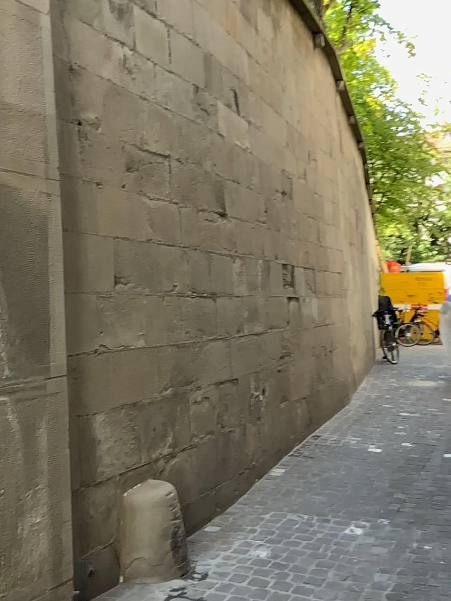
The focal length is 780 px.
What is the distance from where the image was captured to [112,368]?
4142mm

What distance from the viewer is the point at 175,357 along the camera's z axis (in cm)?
479

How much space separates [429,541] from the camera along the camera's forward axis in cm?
448

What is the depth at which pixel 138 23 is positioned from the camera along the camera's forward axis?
180 inches

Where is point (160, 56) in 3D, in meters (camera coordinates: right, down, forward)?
(-0.40, -1.52, 4.83)

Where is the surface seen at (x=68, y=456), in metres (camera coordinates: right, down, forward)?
(-0.73, 0.73, 3.72)

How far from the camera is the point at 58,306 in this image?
3526 millimetres

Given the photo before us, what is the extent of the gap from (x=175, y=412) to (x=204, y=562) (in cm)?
89

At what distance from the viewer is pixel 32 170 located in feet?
11.2

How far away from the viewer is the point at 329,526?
4.83 meters

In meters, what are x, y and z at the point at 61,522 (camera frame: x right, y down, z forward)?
(-0.74, 1.00, 3.60)

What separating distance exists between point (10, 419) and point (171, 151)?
7.30 ft

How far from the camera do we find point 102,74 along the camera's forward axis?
4.15 meters

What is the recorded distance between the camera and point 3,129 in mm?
3257
